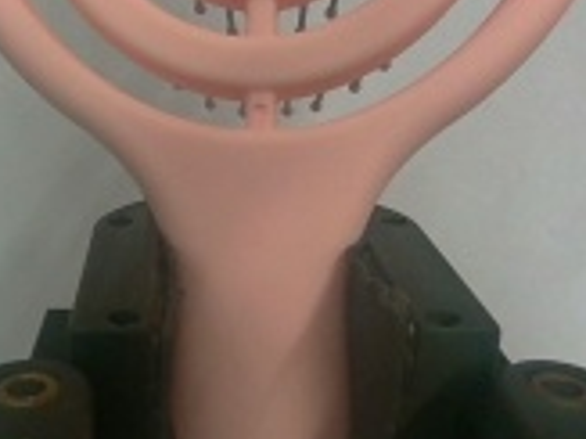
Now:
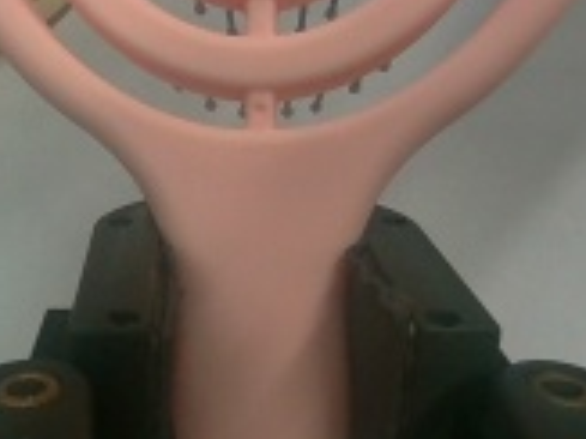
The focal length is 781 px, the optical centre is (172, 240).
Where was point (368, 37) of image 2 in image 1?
moved
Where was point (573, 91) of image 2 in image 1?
out of view
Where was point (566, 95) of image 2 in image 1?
out of view
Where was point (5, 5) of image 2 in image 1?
on the gripper
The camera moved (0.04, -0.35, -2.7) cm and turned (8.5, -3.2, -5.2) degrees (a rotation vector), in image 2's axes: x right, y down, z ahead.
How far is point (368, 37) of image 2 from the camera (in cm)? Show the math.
Match in image 1: it moved, so can't triangulate
Depth ≈ 7.1 cm
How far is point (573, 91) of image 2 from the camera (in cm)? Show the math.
Match in image 1: out of view, so can't triangulate
Depth ≈ 20.9 cm
